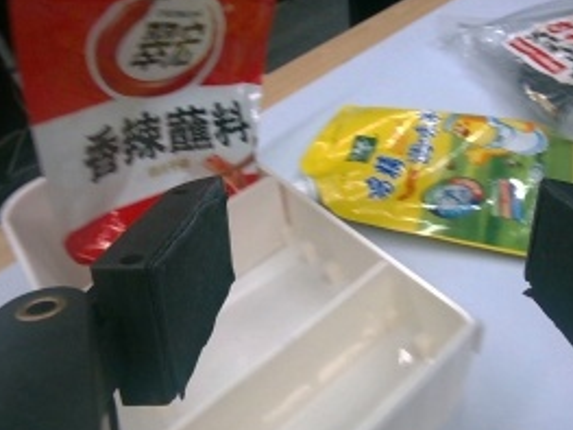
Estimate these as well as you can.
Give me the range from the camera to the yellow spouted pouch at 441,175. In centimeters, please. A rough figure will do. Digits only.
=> 34
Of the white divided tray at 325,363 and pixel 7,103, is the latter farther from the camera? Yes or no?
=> Yes.
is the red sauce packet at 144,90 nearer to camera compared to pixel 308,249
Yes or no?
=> Yes.
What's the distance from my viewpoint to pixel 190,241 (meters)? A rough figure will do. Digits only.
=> 0.09
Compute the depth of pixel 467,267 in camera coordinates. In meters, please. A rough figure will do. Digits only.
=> 0.29
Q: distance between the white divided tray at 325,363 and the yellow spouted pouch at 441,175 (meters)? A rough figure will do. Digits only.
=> 0.17
